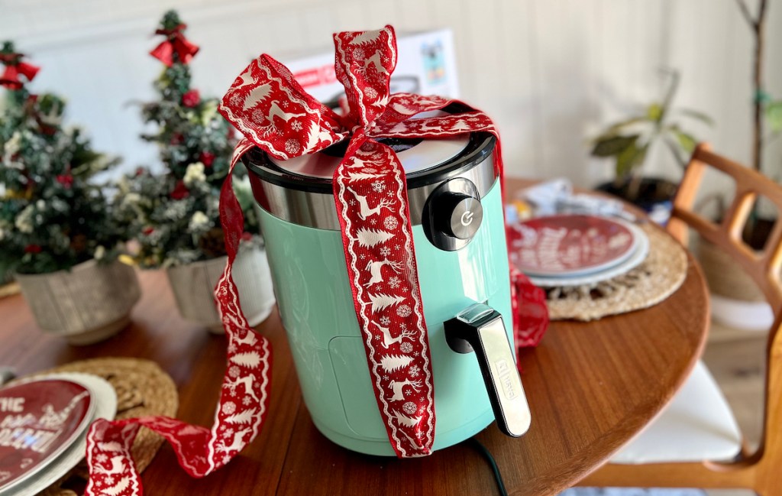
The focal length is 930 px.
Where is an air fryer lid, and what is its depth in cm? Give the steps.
Pixel: (317, 172)
Endpoints: (253, 191), (492, 160)
Size in pixels = sqrt((492 - 253)^2 + (191 - 160)^2) = 241 px
Real size: about 21.2 cm
Distance = focal length * real size / size in pixels = 930 * 21.2 / 241 = 81.8 cm
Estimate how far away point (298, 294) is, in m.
0.858
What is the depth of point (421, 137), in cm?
84.9
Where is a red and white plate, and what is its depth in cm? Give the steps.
Pixel: (576, 249)
Endpoints: (511, 251), (647, 247)
Size in pixels = sqrt((647 - 511)^2 + (251 - 247)^2) = 136 px
Real size: about 17.3 cm
Distance = focal length * real size / size in pixels = 930 * 17.3 / 136 = 118.3 cm
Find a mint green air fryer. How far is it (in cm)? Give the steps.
Pixel: (442, 278)
Endpoints: (331, 147), (465, 438)
Size in pixels = sqrt((465 - 331)^2 + (438 - 147)^2) = 320 px
Real size: about 28.8 cm
Distance = focal length * real size / size in pixels = 930 * 28.8 / 320 = 83.7 cm
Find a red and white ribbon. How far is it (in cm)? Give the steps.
Pixel: (364, 257)
Endpoints: (200, 475), (392, 30)
Size in pixels = sqrt((392 - 200)^2 + (475 - 30)^2) = 485 px
Real size: about 43.3 cm
Distance = focal length * real size / size in pixels = 930 * 43.3 / 485 = 83.0 cm
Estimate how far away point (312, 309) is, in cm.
85.3
